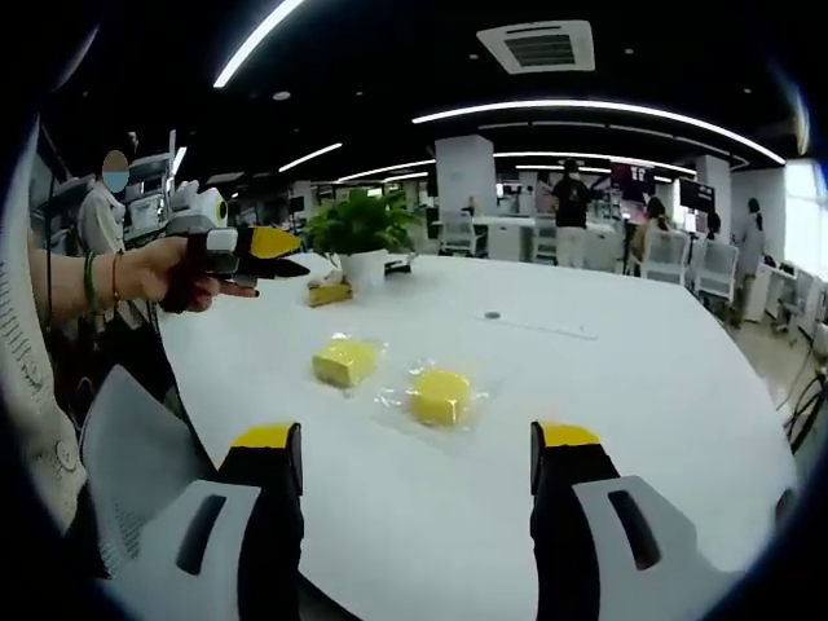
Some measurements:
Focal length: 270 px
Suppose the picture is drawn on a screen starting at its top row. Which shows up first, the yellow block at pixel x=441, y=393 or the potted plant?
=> The potted plant
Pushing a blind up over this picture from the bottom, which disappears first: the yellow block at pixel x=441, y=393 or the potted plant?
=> The yellow block
